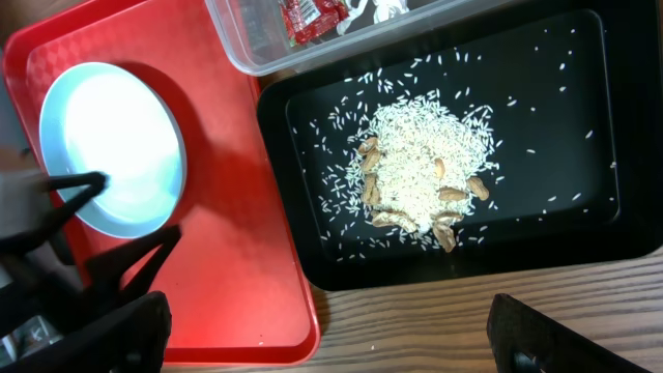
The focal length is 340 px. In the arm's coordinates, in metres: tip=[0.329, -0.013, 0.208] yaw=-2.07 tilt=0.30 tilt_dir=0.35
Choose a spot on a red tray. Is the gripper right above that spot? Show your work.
Red tray: pixel (233, 284)
Where the gripper would land: (384, 172)
Error right in the picture ≈ -0.162 m
Error up in the picture ≈ -0.137 m
Picture right, in the arm's axes = (cos(yaw), sin(yaw)) = (cos(-2.07), sin(-2.07)) = (-0.479, -0.878)
Picture up, in the arm's axes = (-sin(yaw), cos(yaw)) = (0.878, -0.479)
Move = error right × picture right + error up × picture up = -0.162 × (-0.479, -0.878) + (-0.137) × (0.878, -0.479) = (-0.043, 0.208) m
Goal = tip + move = (0.329, -0.013) + (-0.043, 0.208) = (0.286, 0.195) m
Distance to move = √((-0.043)² + 0.208²) = 0.212 m
Lined up (within 0.02 m)? 0.212 ≥ 0.02, so no
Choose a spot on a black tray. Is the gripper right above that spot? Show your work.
Black tray: pixel (608, 103)
Where the gripper would land: (384, 172)
Error right in the picture ≈ 0.161 m
Error up in the picture ≈ 0.059 m
Picture right, in the arm's axes = (cos(yaw), sin(yaw)) = (cos(-2.07), sin(-2.07)) = (-0.479, -0.878)
Picture up, in the arm's axes = (-sin(yaw), cos(yaw)) = (0.878, -0.479)
Move = error right × picture right + error up × picture up = 0.161 × (-0.479, -0.878) + 0.059 × (0.878, -0.479) = (-0.025, -0.170) m
Goal = tip + move = (0.329, -0.013) + (-0.025, -0.170) = (0.304, -0.183) m
Distance to move = √((-0.025)² + (-0.170)²) = 0.172 m
Lined up (within 0.02 m)? 0.172 ≥ 0.02, so no
